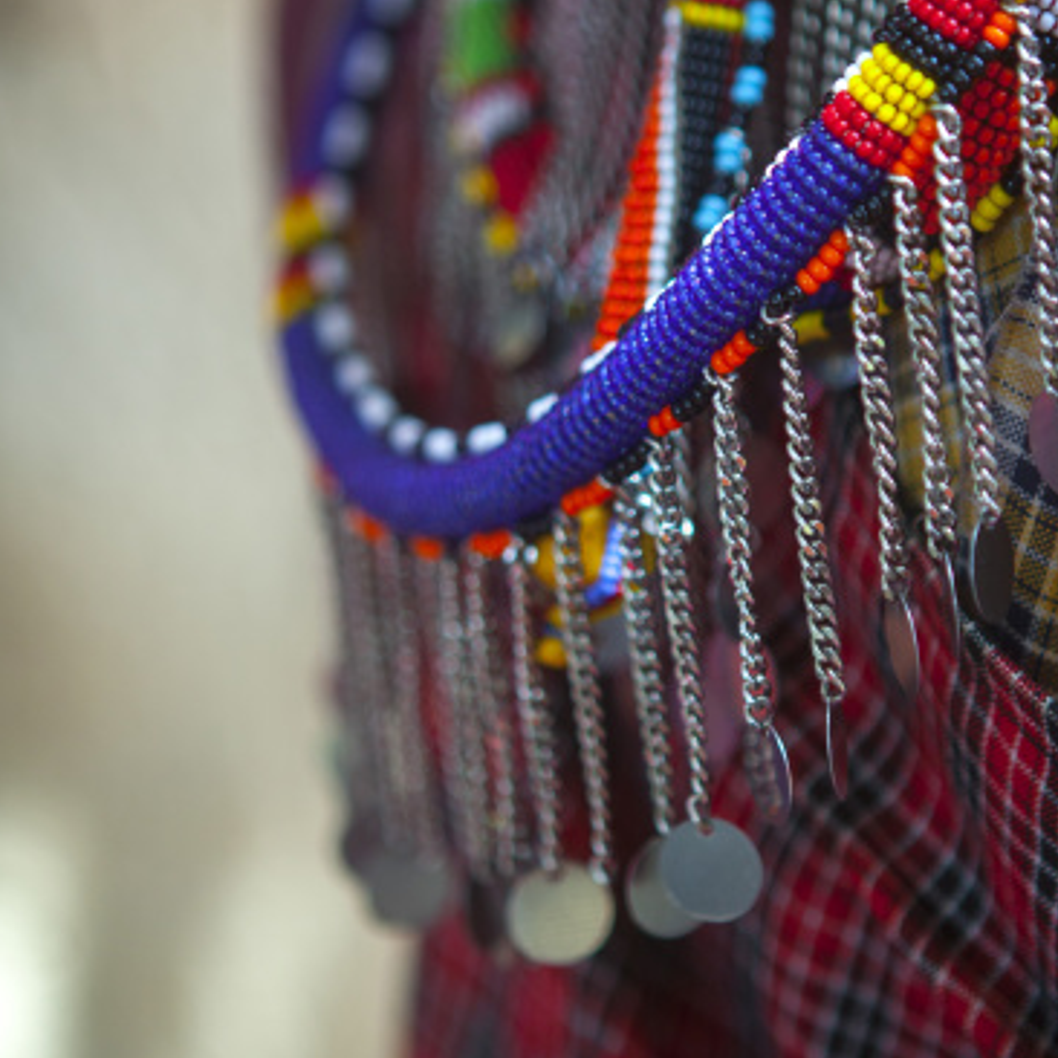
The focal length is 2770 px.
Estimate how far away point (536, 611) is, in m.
0.42
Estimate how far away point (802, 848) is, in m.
0.41
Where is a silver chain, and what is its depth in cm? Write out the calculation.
Pixel: (966, 316)
Edge pixels: (943, 108), (990, 521)
Size in pixels = √((990 - 943)² + (521 - 108)²) = 416 px
Physical size ≈ 5.3 cm
Depth = focal length × physical size / size in pixels = 2770 × 5.3 / 416 = 35.3 cm
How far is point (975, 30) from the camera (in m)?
0.35
